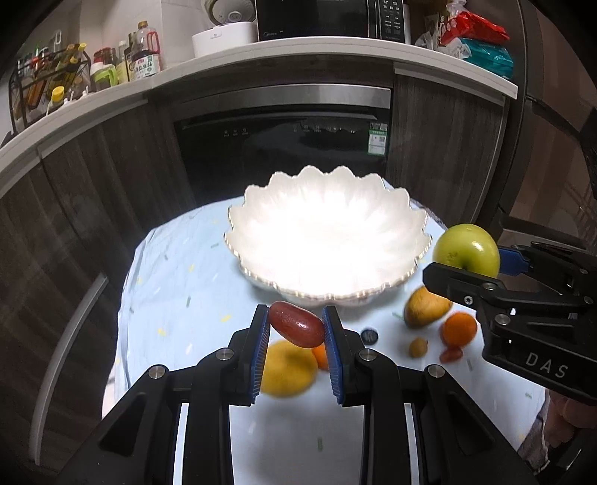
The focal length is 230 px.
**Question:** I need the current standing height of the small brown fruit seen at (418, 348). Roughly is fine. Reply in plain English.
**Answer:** The small brown fruit seen at (418, 348) rises 2 centimetres from the table.

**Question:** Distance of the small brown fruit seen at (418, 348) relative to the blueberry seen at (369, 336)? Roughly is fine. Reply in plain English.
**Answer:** Straight-line distance, the blueberry seen at (369, 336) to the small brown fruit seen at (418, 348): 6 centimetres.

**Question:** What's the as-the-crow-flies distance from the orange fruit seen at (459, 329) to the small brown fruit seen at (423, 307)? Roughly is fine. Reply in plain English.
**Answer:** Measured point to point, the orange fruit seen at (459, 329) and the small brown fruit seen at (423, 307) are 5 centimetres apart.

